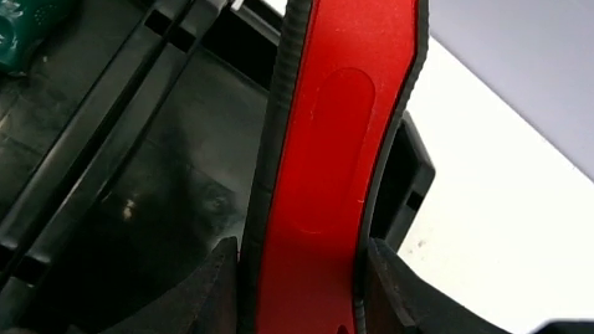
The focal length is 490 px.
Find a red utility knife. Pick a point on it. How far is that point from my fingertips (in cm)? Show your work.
Where the fingertips would meet: pixel (300, 249), depth: about 14.9 cm
Red utility knife: pixel (354, 31), depth: about 10.5 cm
Forward = object depth - fingertip depth = 10.5 - 14.9 = -4.4 cm
Right of the fingertips: about 1.2 cm
Down from the fingertips: about -5.3 cm
Total distance = sqrt(forward^2 + right^2 + down^2) = sqrt((-4.4)^2 + 1.2^2 + (-5.3)^2) = 7.0 cm
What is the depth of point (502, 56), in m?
0.298
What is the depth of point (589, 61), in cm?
26.8
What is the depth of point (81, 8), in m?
0.220
